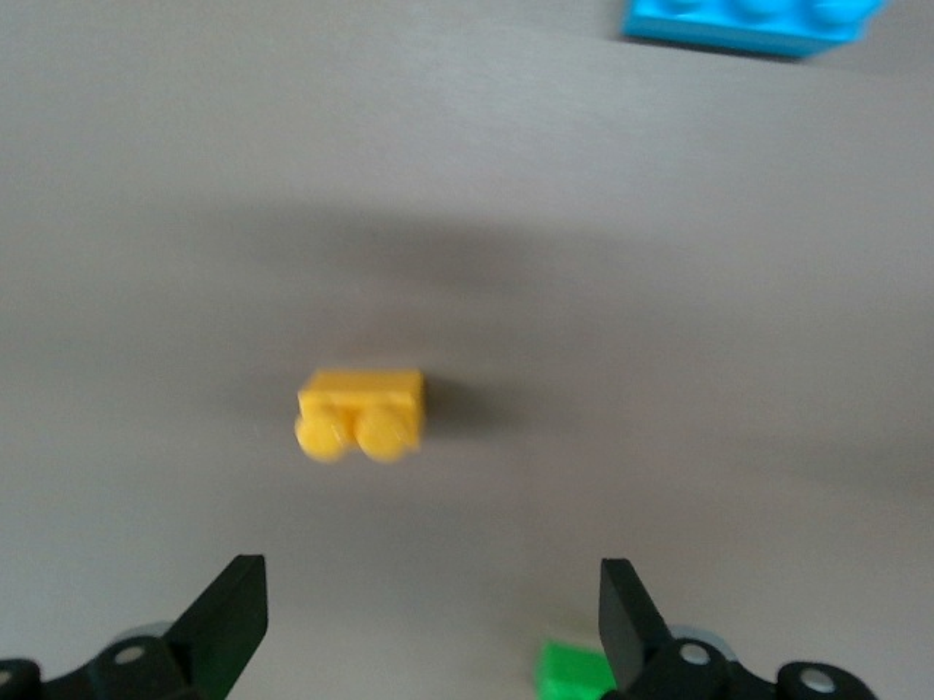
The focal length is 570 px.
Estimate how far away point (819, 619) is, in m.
0.394
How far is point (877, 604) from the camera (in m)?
0.388
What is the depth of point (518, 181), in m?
0.297
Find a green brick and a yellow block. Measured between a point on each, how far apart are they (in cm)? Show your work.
Green brick: pixel (572, 671), depth ≈ 38.6 cm
Yellow block: pixel (371, 411), depth ≈ 29.5 cm
Difference in the image plane ≈ 22.4 cm
Depth difference = 38.6 − 29.5 = 9.1 cm
Distance = √(difference in the image plane² + depth difference²) = √(22.4² + 9.1²) = 24.2 cm
